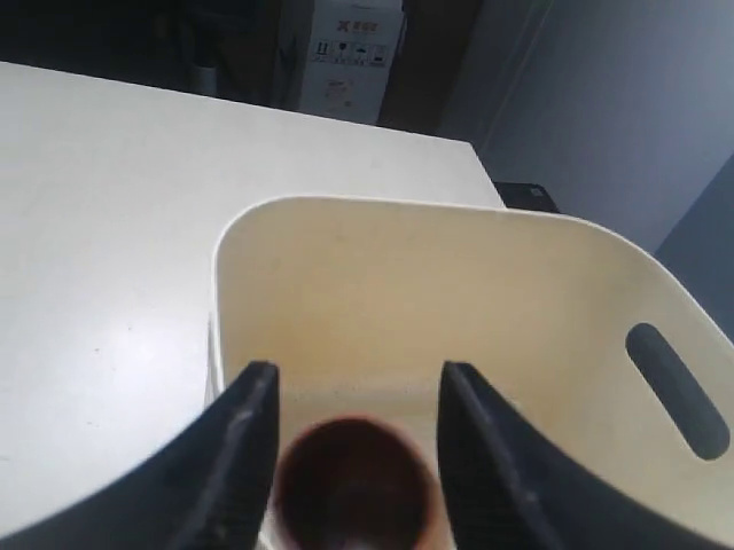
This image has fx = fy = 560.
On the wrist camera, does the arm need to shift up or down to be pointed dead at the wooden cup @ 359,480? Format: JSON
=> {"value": "down"}
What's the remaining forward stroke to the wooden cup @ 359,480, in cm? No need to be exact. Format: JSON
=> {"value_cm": 15}
